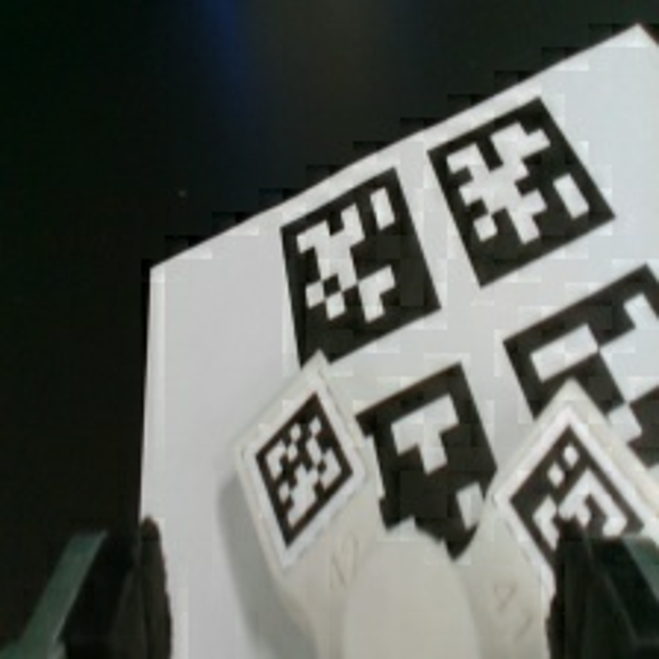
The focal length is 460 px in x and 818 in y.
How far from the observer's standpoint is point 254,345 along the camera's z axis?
161 millimetres

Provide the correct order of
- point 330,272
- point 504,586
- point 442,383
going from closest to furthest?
point 504,586 → point 442,383 → point 330,272

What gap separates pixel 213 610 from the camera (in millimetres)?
124

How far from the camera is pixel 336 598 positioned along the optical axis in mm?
107

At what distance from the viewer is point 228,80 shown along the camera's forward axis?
24.2 centimetres

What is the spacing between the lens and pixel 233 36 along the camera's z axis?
10.27 inches

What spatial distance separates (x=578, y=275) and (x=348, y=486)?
0.09 metres

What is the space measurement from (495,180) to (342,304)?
6.4 cm

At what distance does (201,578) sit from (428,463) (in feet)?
0.21

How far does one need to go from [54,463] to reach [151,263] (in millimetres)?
56

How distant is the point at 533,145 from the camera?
0.585 feet

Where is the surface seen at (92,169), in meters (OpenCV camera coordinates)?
(-0.119, -0.043, 0.229)

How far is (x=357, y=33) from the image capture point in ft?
0.78

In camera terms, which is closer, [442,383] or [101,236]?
[442,383]

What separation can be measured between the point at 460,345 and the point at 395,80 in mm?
97

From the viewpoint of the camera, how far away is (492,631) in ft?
0.32

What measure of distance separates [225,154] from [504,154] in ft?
0.40

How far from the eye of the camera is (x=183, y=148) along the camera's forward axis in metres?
0.22

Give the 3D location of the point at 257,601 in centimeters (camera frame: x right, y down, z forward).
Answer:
(-2.0, 4.1, 12.3)

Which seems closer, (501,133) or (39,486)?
(39,486)

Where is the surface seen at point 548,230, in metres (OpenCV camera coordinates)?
(0.073, -0.018, 0.159)

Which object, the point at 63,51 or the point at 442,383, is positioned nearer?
the point at 442,383

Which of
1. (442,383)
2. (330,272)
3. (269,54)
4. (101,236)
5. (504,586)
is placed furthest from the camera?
(269,54)
